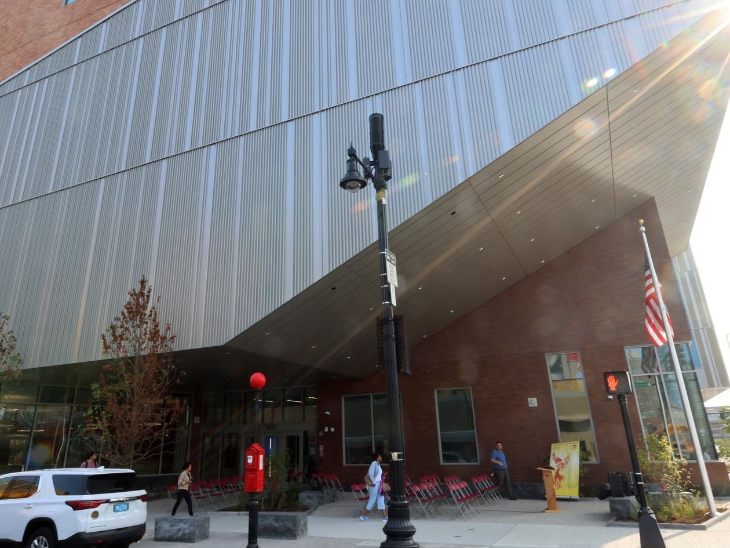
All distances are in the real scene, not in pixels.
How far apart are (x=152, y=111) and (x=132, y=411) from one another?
11827mm

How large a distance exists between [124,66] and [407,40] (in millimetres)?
12909

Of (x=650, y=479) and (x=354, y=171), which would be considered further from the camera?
(x=650, y=479)

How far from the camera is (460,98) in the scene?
14.8m

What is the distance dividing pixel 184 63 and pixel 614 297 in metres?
18.2

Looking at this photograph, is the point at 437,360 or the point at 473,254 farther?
the point at 437,360

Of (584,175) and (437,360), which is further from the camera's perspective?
(437,360)

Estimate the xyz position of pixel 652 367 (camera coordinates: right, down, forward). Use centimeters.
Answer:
(965, 310, 2011)

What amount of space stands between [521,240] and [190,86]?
42.5ft

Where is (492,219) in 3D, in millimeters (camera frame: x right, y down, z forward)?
(3622, -1600, 16536)

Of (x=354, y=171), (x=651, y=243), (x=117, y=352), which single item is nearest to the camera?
(x=354, y=171)

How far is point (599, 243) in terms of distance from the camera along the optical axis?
2224 cm

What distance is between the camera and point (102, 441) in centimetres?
1478

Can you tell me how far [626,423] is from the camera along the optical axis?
10.6m

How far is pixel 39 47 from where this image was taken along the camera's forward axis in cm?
2840

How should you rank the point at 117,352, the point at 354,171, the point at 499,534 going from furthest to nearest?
the point at 117,352 → the point at 499,534 → the point at 354,171

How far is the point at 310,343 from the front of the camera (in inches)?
730

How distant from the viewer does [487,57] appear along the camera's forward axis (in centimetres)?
1505

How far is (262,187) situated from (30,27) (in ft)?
74.1

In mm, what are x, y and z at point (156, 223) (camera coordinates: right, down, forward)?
(-7007, -1703, 18582)

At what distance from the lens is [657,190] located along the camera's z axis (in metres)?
21.5

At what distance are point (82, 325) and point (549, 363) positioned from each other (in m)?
16.6

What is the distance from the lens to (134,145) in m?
20.4
